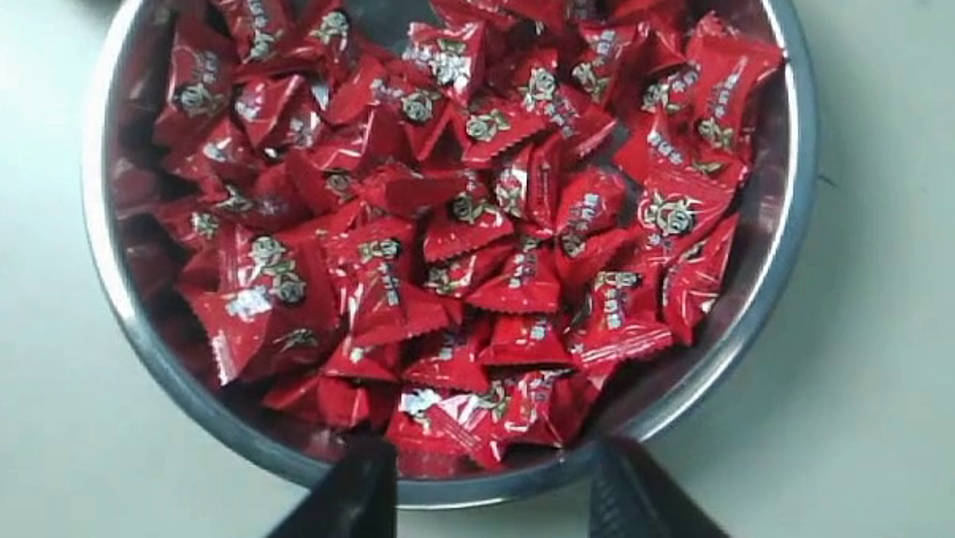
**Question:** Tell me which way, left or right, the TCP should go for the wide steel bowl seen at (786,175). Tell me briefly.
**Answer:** Right for the wide steel bowl seen at (786,175).

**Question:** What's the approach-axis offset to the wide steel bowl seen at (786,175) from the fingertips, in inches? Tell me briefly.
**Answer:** The wide steel bowl seen at (786,175) is 5.3 inches ahead.

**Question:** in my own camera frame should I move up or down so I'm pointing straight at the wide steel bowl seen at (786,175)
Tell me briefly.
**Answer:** The answer is up.

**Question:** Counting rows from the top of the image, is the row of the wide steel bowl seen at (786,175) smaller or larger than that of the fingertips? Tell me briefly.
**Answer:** The row number is smaller for the wide steel bowl seen at (786,175).

